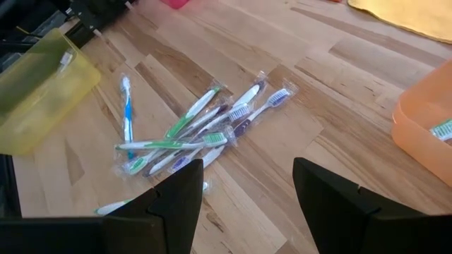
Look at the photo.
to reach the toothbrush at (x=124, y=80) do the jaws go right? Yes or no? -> No.
